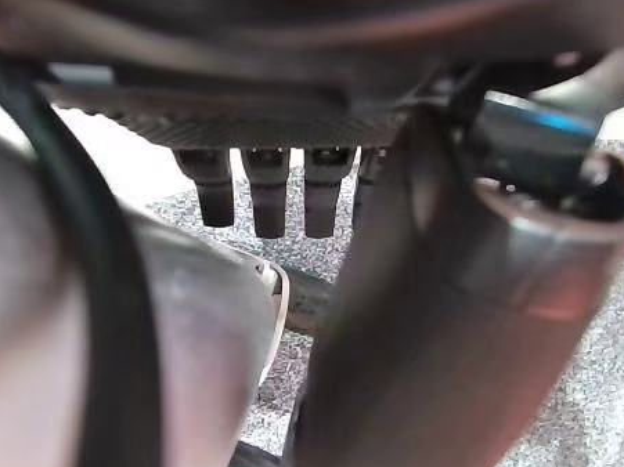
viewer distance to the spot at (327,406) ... 84 millimeters
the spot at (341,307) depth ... 80 millimeters
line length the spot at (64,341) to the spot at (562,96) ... 75 millimeters
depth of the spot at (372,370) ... 72 millimeters
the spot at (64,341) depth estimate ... 58 millimeters
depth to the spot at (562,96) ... 57 millimeters
